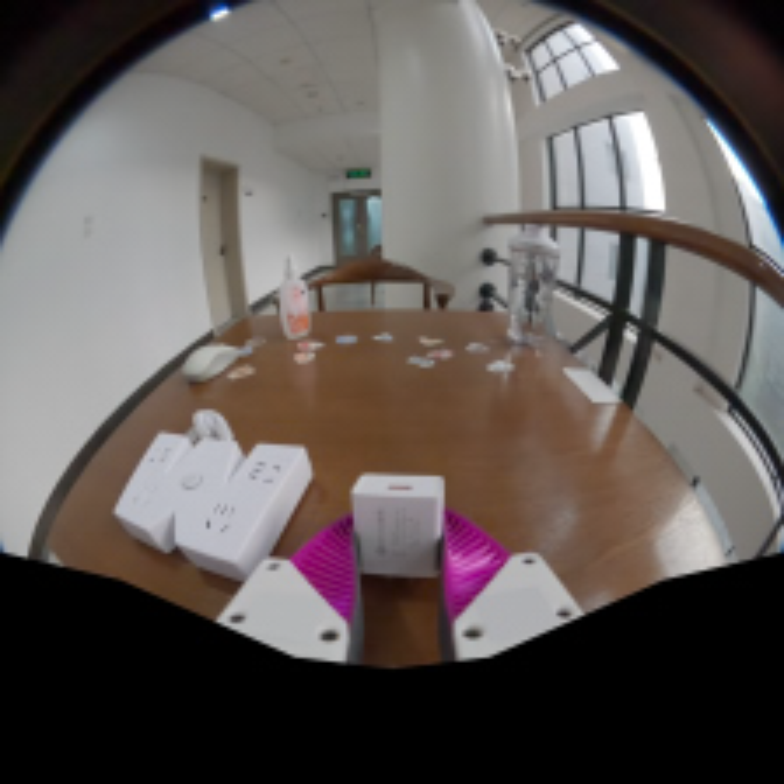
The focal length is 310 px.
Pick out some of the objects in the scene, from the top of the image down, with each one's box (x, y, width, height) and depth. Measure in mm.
clear plastic bottle: [508, 224, 52, 119]; 392 mm
white glue bottle: [280, 256, 32, 84]; 508 mm
brown wooden chair: [308, 256, 147, 56]; 1122 mm
white computer mouse: [182, 343, 60, 39]; 390 mm
white card: [564, 368, 56, 34]; 377 mm
white power strip: [116, 434, 126, 119]; 193 mm
white power strip: [175, 444, 137, 137]; 156 mm
white power strip: [452, 553, 132, 109]; 69 mm
white power strip: [217, 560, 133, 102]; 69 mm

